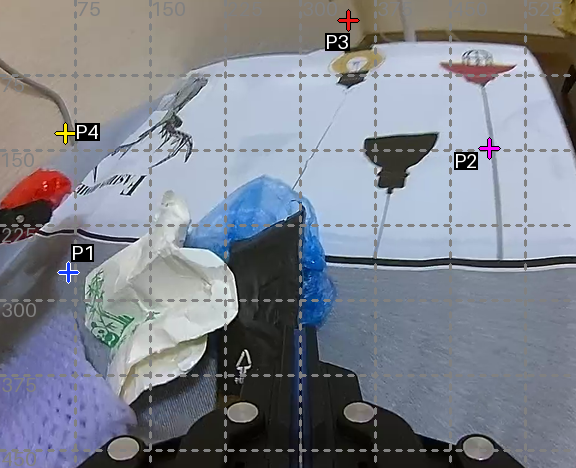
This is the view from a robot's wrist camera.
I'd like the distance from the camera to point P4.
379 mm.
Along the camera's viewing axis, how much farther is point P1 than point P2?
45 mm.
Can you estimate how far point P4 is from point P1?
198 mm.
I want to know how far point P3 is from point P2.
1177 mm.
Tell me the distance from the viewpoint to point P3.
1179 mm.
